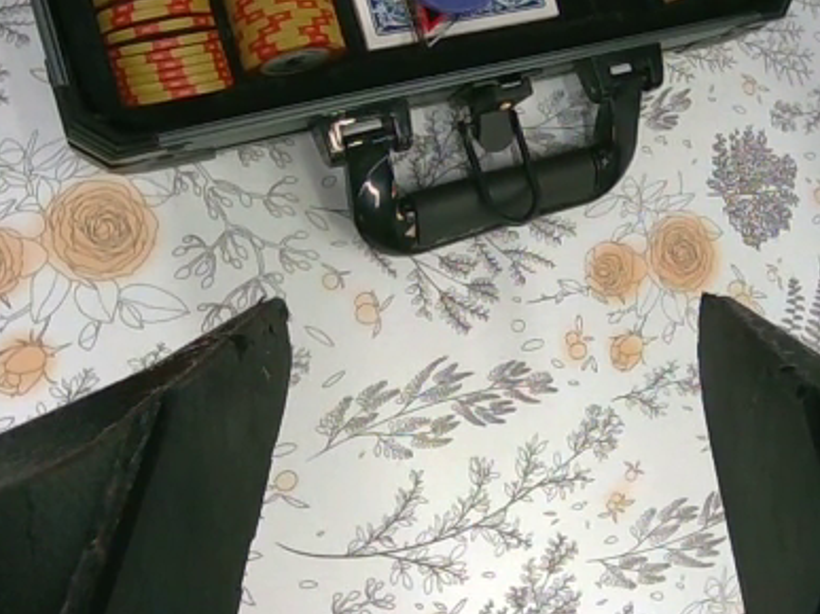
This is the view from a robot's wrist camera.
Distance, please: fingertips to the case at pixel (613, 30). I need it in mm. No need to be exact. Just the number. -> 235
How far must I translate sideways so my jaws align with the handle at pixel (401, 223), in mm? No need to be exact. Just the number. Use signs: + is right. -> -38
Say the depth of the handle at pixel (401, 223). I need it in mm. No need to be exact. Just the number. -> 336
